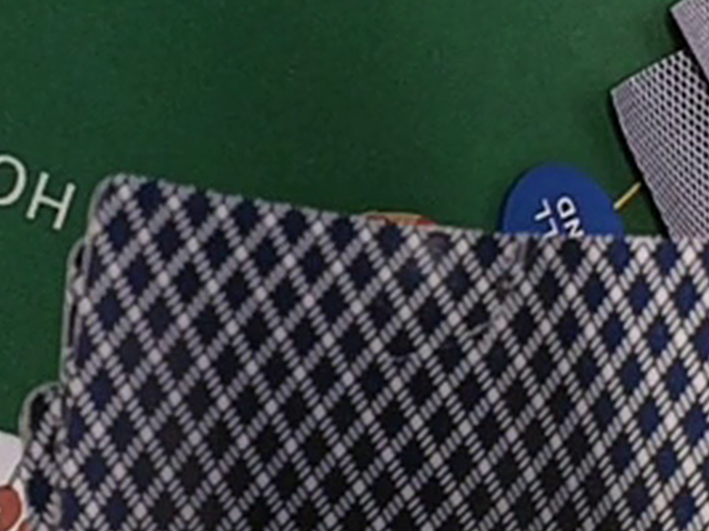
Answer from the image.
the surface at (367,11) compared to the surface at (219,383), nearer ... the surface at (219,383)
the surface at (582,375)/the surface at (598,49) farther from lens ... the surface at (598,49)
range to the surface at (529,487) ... 6 cm
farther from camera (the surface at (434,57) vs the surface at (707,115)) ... the surface at (707,115)
